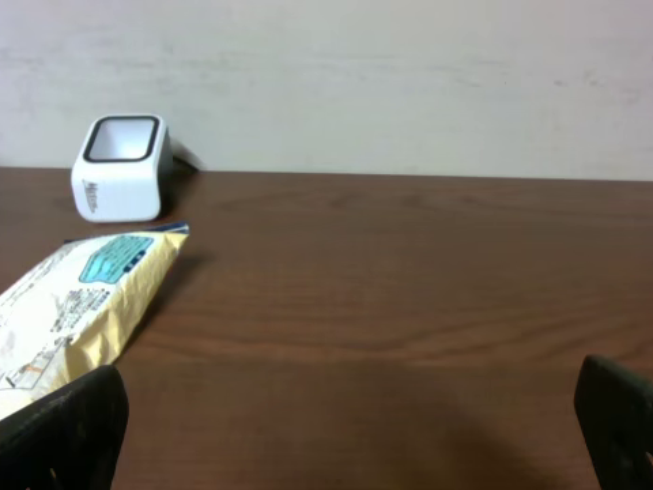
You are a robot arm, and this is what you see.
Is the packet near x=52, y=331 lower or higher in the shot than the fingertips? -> higher
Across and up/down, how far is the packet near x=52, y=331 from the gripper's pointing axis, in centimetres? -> left: 19.3 centimetres, down: 10.2 centimetres
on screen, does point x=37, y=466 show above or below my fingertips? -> below
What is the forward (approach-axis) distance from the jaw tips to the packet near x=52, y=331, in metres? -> around 0.166 metres
